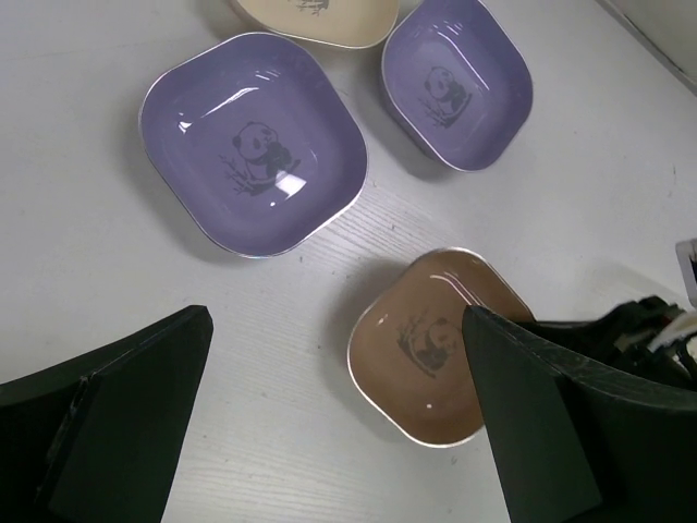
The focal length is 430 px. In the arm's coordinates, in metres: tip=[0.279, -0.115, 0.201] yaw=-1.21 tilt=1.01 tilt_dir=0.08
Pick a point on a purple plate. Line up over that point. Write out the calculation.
Purple plate: pixel (253, 138)
Spot straight below the gripper: (243, 303)
Error right in the image ≈ 0.004 m
Error up in the image ≈ 0.126 m
Image right, in the arm's axes = (cos(yaw), sin(yaw)) = (cos(-1.21), sin(-1.21)) = (0.353, -0.936)
Image up, in the arm's axes = (-sin(yaw), cos(yaw)) = (0.936, 0.353)
Move = error right · image right + error up · image up = 0.004 · (0.353, -0.936) + 0.126 · (0.936, 0.353) = (0.119, 0.041) m
Target = tip + move = (0.279, -0.115) + (0.119, 0.041) = (0.398, -0.074) m
Distance to move = √(0.119² + 0.041²) = 0.126 m
Lined up before the move (within 0.02 m)? 0.126 ≥ 0.02, so no
